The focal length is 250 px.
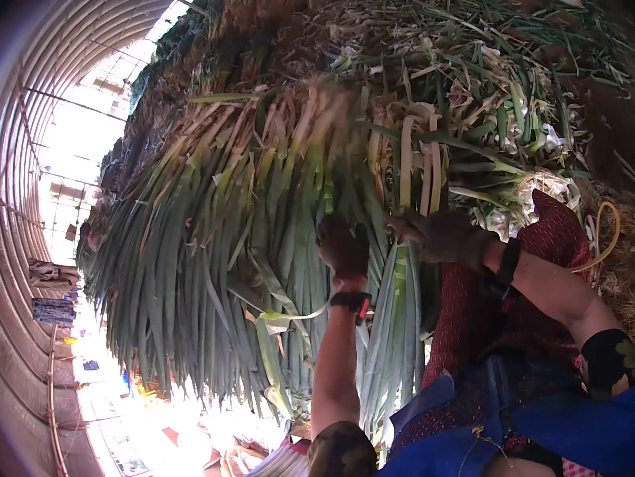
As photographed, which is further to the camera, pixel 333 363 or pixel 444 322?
pixel 444 322

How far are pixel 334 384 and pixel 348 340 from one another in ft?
0.27

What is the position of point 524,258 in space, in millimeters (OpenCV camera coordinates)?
(276, 24, 241)

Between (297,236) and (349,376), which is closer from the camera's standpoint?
(349,376)

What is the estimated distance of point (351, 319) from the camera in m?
0.40

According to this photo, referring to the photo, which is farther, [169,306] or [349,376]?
[169,306]

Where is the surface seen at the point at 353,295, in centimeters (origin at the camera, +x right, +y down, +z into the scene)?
(6.3, 10.1, 42.3)

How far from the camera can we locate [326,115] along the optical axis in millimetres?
613

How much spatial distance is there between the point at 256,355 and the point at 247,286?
16.7 cm

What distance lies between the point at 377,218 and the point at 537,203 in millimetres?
374

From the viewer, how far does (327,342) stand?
37.6 cm

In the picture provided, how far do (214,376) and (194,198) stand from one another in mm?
484

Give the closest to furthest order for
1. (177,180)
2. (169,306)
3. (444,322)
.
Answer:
(444,322)
(169,306)
(177,180)

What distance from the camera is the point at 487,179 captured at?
648 mm

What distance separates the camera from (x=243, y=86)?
157.8 cm

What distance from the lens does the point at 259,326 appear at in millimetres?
489

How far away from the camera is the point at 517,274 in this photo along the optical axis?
9.68 inches

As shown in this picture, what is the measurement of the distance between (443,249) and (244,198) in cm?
46.8

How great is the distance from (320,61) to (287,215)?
1.26m

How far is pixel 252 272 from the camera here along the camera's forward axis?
1.771 feet

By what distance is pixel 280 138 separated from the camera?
59.9 cm

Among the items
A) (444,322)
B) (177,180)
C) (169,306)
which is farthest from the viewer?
(177,180)

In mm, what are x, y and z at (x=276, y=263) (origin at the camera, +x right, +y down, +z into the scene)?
(-95, 57, 565)
